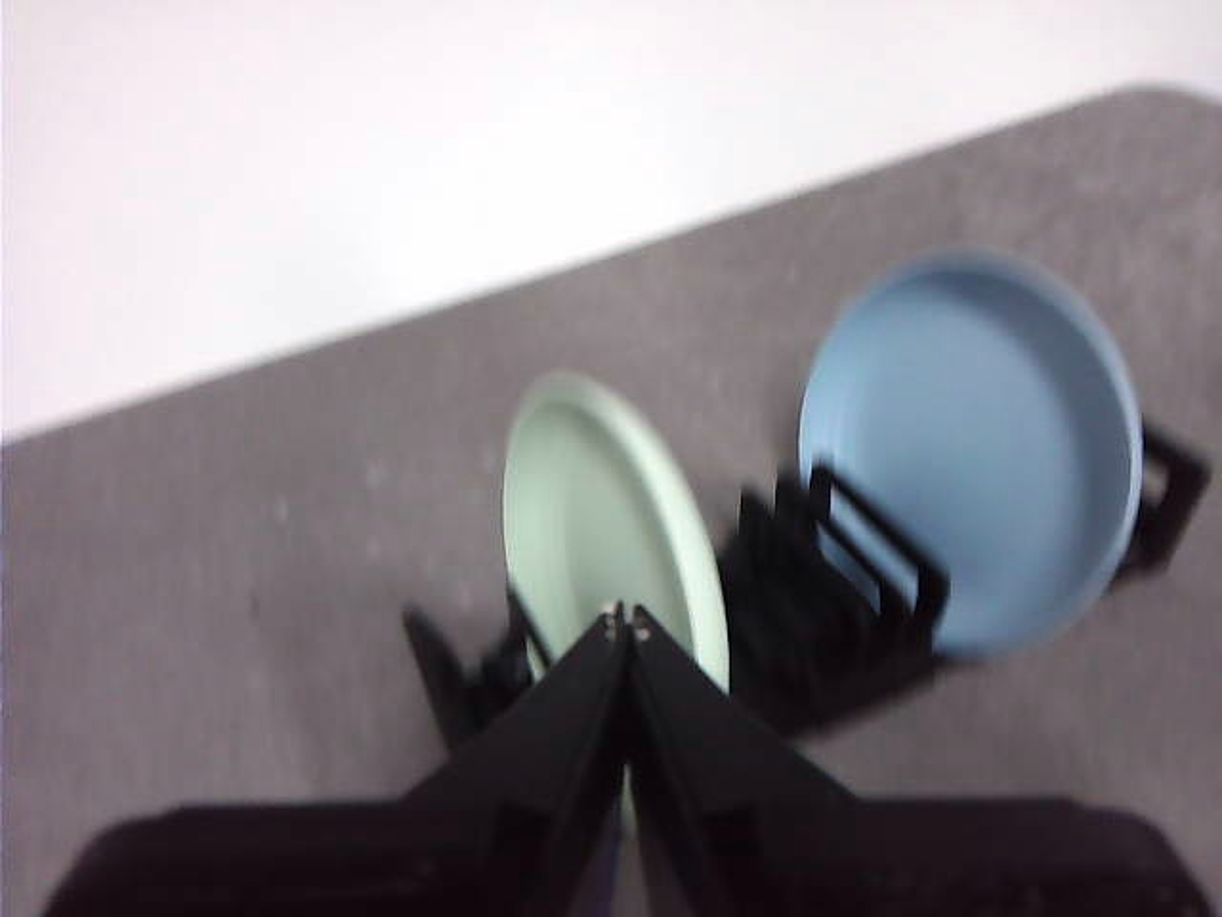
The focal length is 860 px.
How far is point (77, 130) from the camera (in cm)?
61.1
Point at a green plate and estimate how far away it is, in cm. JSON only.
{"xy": [604, 526], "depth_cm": 41.2}
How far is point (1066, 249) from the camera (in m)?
0.756
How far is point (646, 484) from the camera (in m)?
0.320
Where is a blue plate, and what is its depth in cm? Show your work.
Pixel: (969, 390)
Edges: (870, 291), (1100, 591)
Span in pixels = sqrt((1100 - 870)**2 + (591 - 291)**2) = 378 px
True span ~ 18.7 cm
Distance from the camera = focal length * true span / span in pixels = 860 * 18.7 / 378 = 42.5 cm
